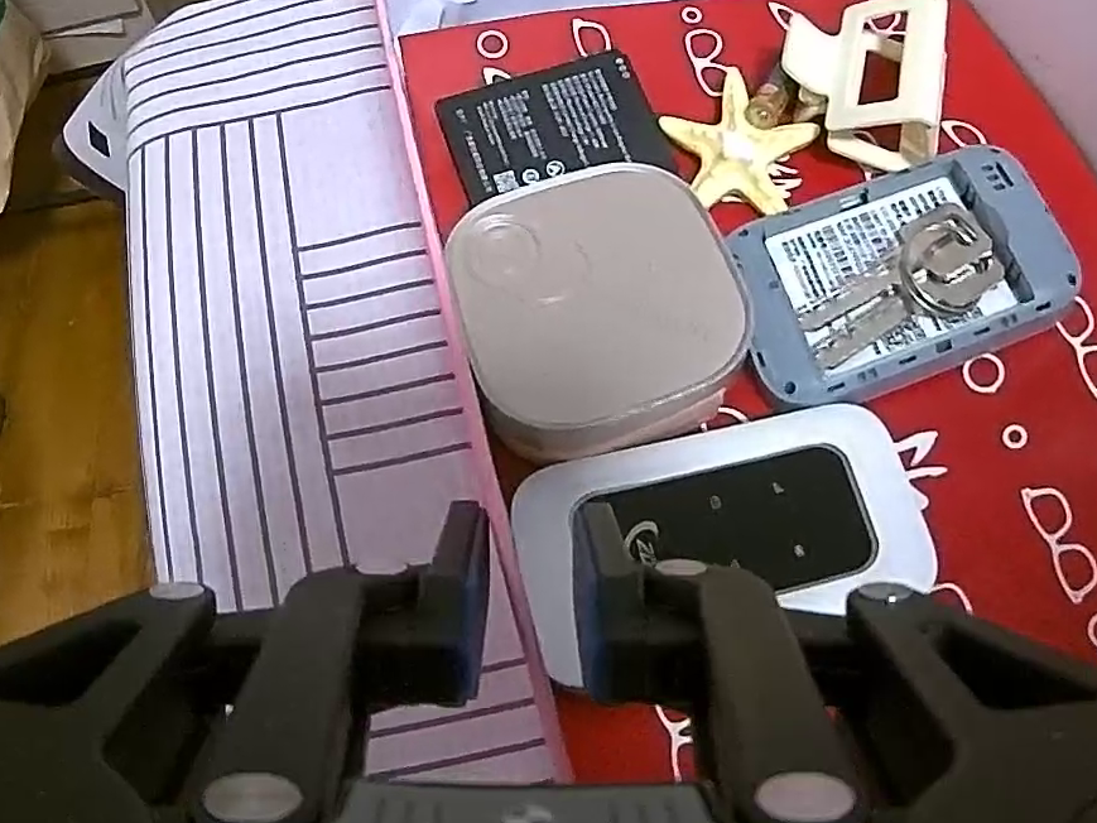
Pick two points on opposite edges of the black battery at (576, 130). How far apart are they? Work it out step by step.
Actual size ≈ 6.4 cm
Edge pixels: (454, 161), (653, 111)
Size in the image = √((653 − 454)² + (161 − 111)²) = 205 px
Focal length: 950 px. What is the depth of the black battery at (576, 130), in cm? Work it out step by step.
Distance = focal length × actual size ÷ size in the image = 950 × 6.4 ÷ 205 = 29.7 cm
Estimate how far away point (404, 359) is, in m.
0.266
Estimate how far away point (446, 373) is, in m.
0.262
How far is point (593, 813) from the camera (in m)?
0.057
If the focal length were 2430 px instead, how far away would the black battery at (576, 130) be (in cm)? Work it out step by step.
Distance = focal length × actual size ÷ size in the image = 2430 × 6.4 ÷ 205 = 75.9 cm
